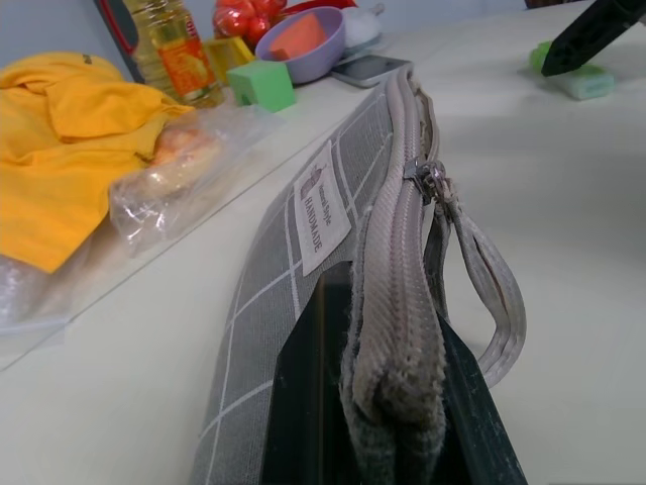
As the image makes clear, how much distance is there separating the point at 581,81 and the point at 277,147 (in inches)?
9.93

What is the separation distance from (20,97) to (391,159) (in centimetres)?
38.5

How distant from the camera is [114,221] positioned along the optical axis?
0.285 metres

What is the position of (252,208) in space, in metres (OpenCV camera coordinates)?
(-0.051, -0.026, 0.295)

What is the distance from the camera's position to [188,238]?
0.284 meters

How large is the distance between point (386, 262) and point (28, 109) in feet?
1.296

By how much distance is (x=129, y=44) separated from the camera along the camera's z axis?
0.545 meters

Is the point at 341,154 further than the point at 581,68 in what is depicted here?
No

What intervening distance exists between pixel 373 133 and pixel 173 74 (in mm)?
517

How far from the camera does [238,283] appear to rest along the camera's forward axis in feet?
0.684

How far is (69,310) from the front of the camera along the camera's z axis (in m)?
0.247

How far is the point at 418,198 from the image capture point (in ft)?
0.268

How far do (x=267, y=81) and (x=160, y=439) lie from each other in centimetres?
42.3

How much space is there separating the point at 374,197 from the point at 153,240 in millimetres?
246

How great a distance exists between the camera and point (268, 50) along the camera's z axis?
0.564 metres

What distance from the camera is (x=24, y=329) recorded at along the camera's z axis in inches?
9.37

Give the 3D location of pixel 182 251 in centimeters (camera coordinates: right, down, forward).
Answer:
(-9.5, 0.5, 27.3)

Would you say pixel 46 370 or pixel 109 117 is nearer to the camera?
pixel 46 370

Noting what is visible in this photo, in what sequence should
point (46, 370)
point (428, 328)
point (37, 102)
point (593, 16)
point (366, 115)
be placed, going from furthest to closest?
point (37, 102)
point (593, 16)
point (46, 370)
point (366, 115)
point (428, 328)

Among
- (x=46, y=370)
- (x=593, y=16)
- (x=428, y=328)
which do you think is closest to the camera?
(x=428, y=328)

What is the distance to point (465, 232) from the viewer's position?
0.093 meters

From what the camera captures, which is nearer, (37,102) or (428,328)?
(428,328)

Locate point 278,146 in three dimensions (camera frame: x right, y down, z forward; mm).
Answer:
(-43, -95, 388)
